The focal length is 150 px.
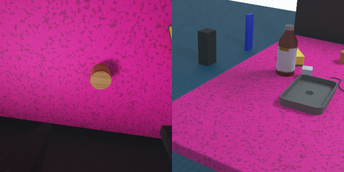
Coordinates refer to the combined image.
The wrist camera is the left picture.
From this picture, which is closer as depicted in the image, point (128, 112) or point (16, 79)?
point (16, 79)

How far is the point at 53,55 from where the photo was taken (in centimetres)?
37.6

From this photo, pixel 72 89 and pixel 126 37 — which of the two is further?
pixel 72 89

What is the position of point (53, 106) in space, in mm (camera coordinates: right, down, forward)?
(-103, 65, 470)

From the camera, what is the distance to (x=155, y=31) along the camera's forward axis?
327 mm

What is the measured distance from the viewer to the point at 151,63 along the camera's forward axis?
369 mm

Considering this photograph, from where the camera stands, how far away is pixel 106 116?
1.580ft

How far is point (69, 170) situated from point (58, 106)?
7.59 inches

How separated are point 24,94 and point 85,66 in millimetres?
207

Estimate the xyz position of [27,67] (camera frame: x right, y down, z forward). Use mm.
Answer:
(-155, -49, 399)

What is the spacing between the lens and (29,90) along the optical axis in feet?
1.446

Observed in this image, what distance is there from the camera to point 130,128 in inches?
19.92

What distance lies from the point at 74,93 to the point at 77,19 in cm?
20.4

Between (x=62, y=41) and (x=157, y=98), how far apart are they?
0.316 meters

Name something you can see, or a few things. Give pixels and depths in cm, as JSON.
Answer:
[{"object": "cylinder", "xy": [100, 76], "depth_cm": 35.1}]

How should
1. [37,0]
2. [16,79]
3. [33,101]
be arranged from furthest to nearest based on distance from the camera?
[33,101] > [16,79] > [37,0]

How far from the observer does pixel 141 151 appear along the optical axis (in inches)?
20.97

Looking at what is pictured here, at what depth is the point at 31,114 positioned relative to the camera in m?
0.493
